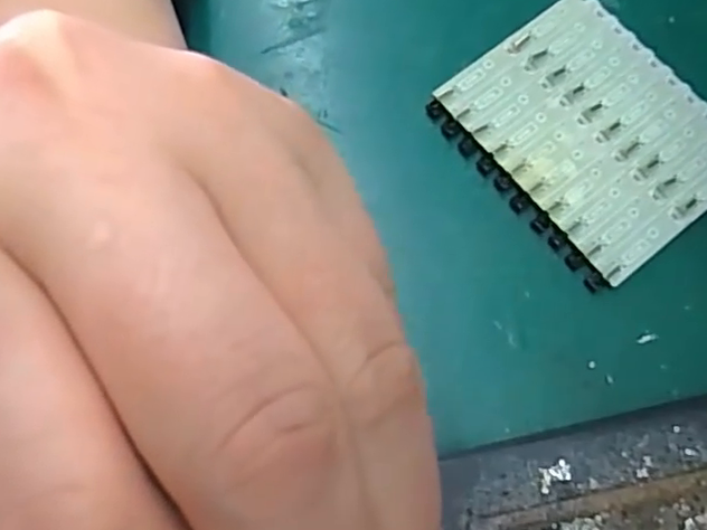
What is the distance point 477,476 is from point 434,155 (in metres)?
0.097

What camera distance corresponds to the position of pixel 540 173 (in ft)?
0.646

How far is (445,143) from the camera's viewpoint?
0.672ft

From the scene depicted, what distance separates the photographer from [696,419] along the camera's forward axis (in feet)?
0.558

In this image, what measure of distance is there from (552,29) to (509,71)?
0.067ft

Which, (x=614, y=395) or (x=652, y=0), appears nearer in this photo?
(x=614, y=395)

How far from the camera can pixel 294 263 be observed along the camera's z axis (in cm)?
7.6

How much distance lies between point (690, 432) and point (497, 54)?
125 mm

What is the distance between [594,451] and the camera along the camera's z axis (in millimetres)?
168

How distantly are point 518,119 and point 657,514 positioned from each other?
119mm

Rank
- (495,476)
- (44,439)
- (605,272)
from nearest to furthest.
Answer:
(44,439), (495,476), (605,272)

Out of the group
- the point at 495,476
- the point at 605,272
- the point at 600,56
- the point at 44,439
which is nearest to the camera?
the point at 44,439

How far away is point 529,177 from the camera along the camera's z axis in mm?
196

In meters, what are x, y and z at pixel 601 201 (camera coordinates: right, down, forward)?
(0.074, -0.019, 0.195)

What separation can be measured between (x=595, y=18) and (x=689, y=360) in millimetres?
112

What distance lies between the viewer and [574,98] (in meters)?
0.205

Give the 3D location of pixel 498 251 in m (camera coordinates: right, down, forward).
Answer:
(0.044, -0.004, 0.196)

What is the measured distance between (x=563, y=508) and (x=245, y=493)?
12.1 cm

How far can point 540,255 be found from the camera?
0.642 ft

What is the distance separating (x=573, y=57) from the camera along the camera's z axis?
0.209 meters

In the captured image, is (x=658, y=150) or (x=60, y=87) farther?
(x=658, y=150)

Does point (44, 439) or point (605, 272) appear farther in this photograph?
point (605, 272)

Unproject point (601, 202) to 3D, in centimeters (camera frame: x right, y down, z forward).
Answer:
(7.4, -1.8, 19.5)
